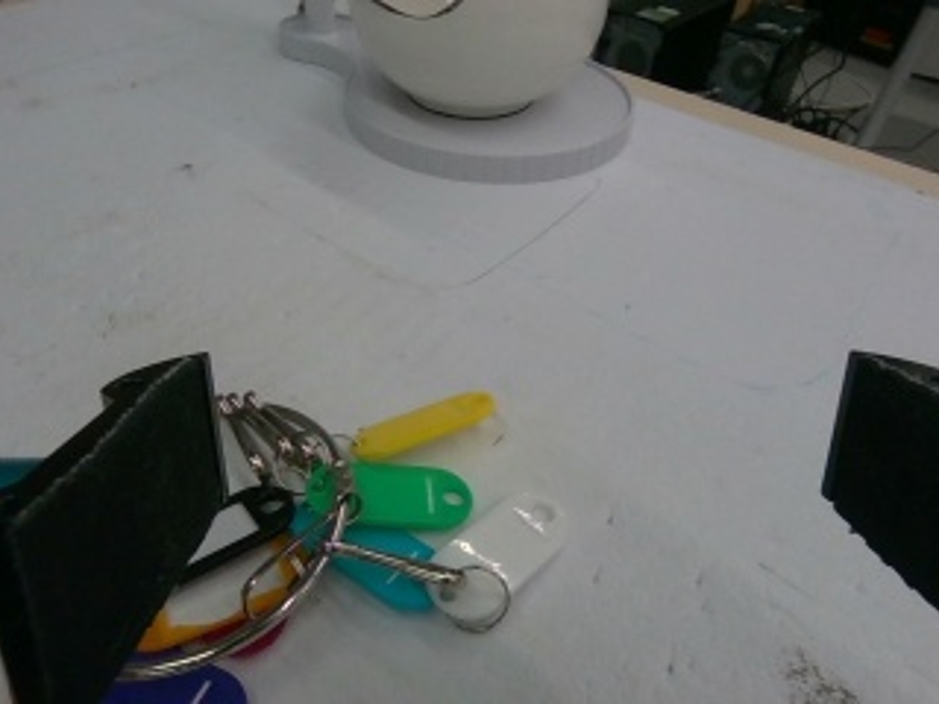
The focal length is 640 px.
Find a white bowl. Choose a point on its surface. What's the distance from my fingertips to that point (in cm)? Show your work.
Where the fingertips would meet: pixel (504, 388), depth ~ 11.2 cm
White bowl: pixel (479, 60), depth ~ 29.6 cm
Ahead = object depth - fingertip depth = 29.6 - 11.2 = 18.4 cm
Right of the fingertips ~ 0.3 cm
Down from the fingertips ~ -14.2 cm
Straight-line distance = sqrt(ahead**2 + right**2 + down**2) = sqrt(18.4**2 + 0.3**2 + (-14.2)**2) = 23.2 cm
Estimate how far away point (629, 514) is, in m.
0.189
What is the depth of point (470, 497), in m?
0.186
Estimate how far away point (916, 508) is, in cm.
7.8
